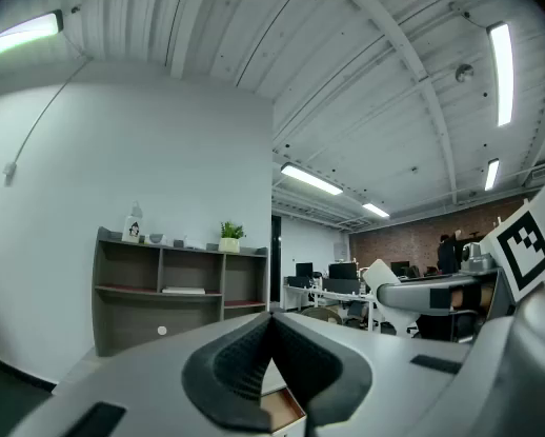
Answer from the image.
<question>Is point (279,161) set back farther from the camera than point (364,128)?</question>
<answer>yes</answer>
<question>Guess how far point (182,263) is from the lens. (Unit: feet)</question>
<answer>2.4 feet</answer>
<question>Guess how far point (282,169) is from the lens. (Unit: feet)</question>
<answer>6.6 feet</answer>
